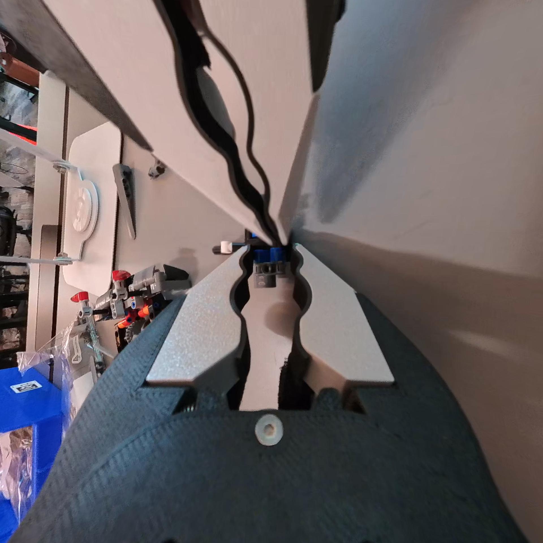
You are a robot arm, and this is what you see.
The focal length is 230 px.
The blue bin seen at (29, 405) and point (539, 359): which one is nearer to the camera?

point (539, 359)

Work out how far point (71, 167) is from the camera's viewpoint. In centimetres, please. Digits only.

33.1

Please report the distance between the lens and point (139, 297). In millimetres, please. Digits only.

206

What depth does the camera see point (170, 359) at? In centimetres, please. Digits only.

6.8

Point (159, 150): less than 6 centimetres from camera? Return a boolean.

False

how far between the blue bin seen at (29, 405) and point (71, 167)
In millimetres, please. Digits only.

346

